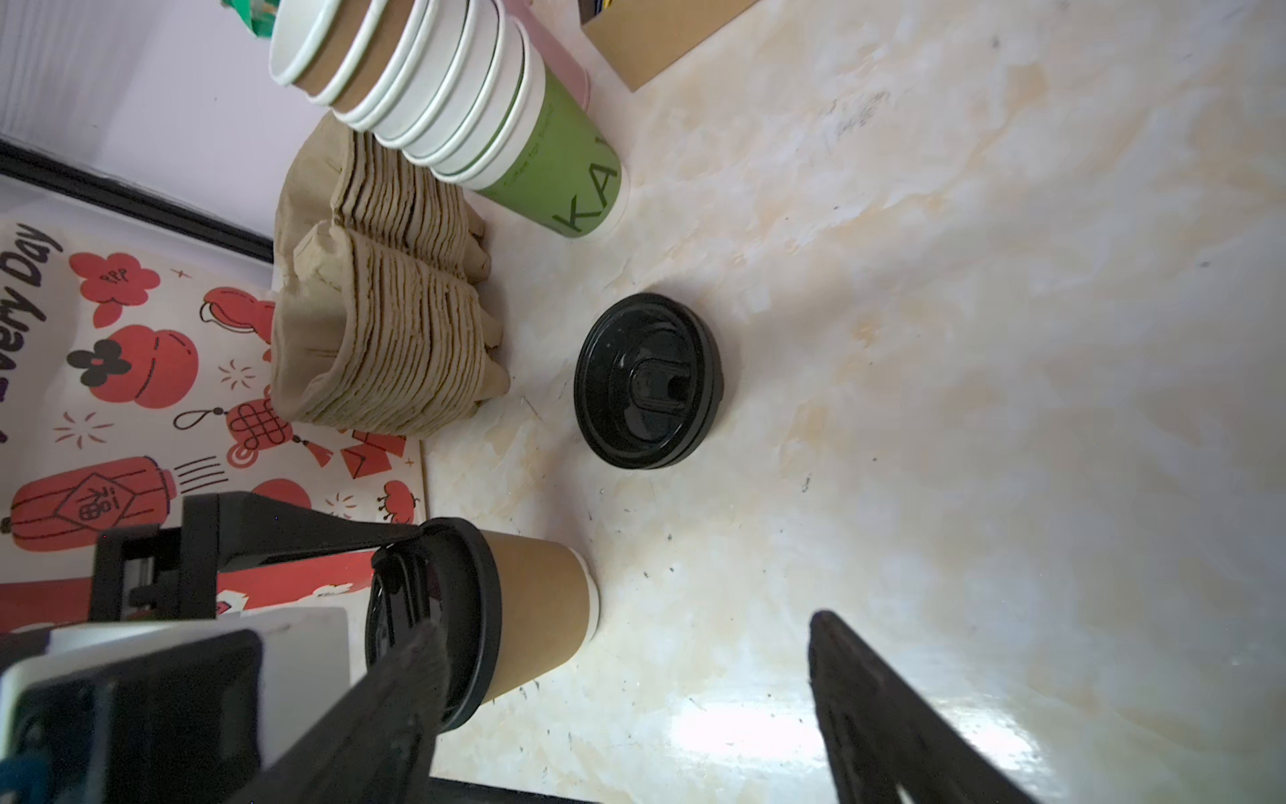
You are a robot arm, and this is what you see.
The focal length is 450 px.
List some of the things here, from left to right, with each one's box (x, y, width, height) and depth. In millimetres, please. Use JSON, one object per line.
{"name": "green paper cup", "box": [437, 48, 191, 191], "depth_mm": 257}
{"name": "brown paper cup", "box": [482, 531, 117, 171], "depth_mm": 242}

